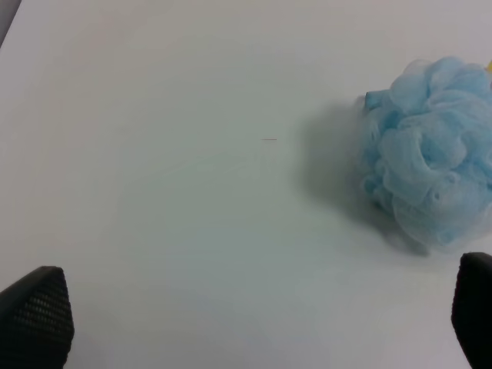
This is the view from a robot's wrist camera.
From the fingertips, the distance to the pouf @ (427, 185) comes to 0.247 m.
